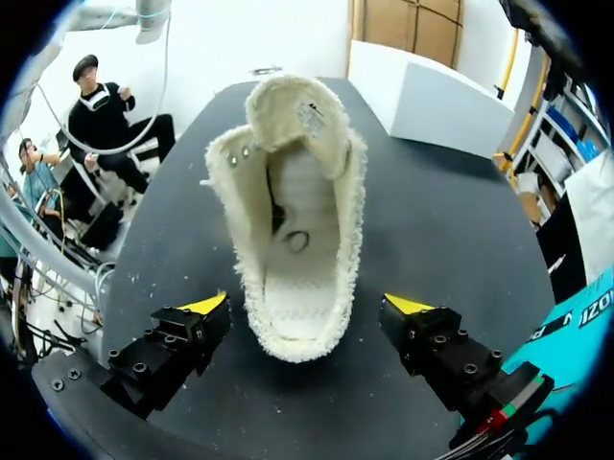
### Please identify which of the spot at (253, 109) and the spot at (335, 240) is nearest the camera.
the spot at (253, 109)

### Is the spot at (301, 105) further back in the scene than the spot at (410, 155)?
no

### What's the 3D distance the spot at (377, 123) to the spot at (148, 220)?
40.3 centimetres

### how far away is the spot at (148, 220) from the camera in this shot
20.2 centimetres

### what is distance of the spot at (350, 263) to the camera
11.6 centimetres

### How far is the spot at (377, 123) from where the picture was taken?
32.7 centimetres

